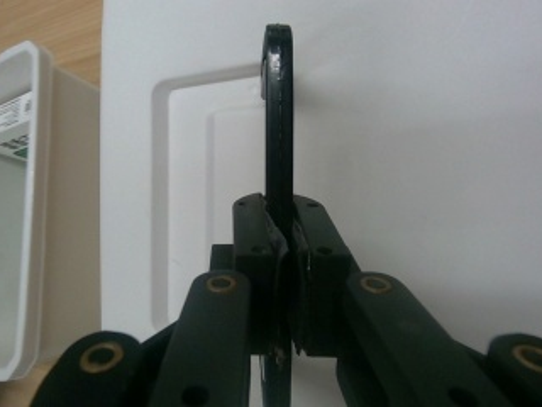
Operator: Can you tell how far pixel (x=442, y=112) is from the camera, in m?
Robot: The z-distance from the camera to pixel (x=442, y=112) is 0.15 m.
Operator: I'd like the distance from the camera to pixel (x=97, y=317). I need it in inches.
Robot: The camera is separated from pixel (x=97, y=317) by 11 in.
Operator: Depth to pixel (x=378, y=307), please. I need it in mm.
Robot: Pixel (x=378, y=307) lies at roughly 66 mm from the camera.
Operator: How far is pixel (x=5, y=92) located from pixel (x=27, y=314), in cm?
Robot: Pixel (x=5, y=92) and pixel (x=27, y=314) sit about 21 cm from each other.
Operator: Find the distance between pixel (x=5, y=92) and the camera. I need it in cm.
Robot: The estimated depth of pixel (x=5, y=92) from the camera is 31 cm.
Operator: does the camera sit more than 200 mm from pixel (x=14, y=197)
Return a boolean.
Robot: true
